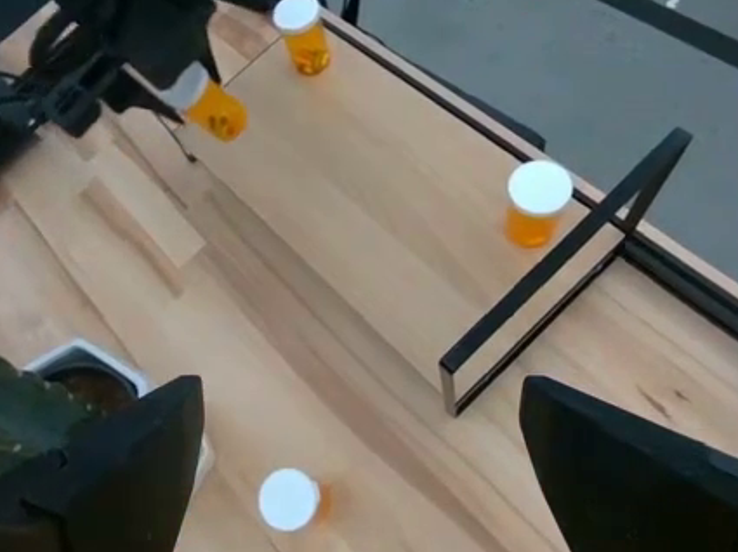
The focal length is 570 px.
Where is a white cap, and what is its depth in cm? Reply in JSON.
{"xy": [540, 184], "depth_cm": 41.0}
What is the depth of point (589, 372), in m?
0.464
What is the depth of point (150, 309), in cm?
58.5
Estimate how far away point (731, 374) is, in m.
0.438
